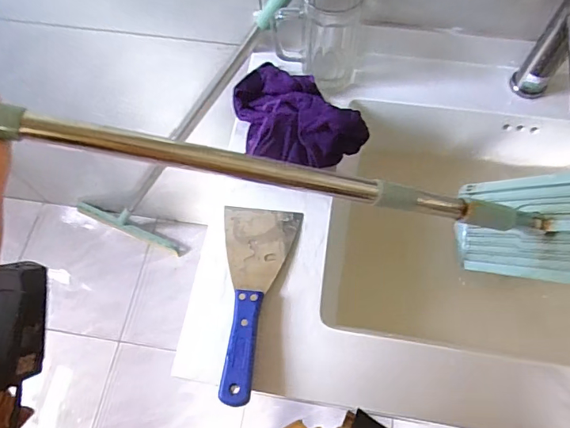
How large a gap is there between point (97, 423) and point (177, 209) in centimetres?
65.4

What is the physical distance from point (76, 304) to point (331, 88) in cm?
107.2

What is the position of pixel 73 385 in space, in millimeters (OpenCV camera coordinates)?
(-597, 484, 1247)

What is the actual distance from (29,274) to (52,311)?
1.184 metres

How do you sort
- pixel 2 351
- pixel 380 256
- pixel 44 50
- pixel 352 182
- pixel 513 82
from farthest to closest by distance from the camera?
pixel 44 50
pixel 380 256
pixel 513 82
pixel 352 182
pixel 2 351

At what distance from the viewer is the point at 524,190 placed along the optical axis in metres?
0.530

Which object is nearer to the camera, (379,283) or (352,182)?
(352,182)

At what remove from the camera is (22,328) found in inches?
9.87

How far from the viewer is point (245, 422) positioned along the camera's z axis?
1.195 meters

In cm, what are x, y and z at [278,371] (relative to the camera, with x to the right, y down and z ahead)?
(-0.7, 16.8, 47.2)

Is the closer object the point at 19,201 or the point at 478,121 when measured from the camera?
the point at 478,121

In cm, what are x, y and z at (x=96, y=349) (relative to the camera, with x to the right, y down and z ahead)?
(-55.2, 39.5, 129.2)

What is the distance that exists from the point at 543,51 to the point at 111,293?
4.112ft

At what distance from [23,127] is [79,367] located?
1.165m

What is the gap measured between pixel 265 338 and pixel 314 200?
17.9cm

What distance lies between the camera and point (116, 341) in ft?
4.293

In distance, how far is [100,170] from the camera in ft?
4.985

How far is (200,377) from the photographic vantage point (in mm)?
477

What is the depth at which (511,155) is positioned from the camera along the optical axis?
665 millimetres

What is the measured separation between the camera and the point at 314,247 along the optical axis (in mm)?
534

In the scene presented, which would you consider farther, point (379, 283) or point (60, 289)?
point (60, 289)

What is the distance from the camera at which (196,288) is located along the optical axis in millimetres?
516

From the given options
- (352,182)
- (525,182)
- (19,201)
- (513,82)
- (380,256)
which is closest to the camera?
(352,182)
